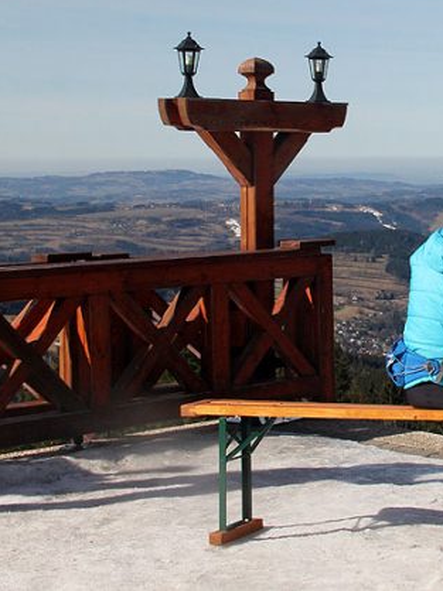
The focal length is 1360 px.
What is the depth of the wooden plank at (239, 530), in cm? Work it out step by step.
Edge pixels: (209, 542), (263, 522)
Actual size ≈ 22.6 cm
Apparent size = √((263 - 209)² + (542 - 522)²) = 58 px
Distance from the camera = focal length × actual size / apparent size = 1360 × 22.6 / 58 = 529.9 cm
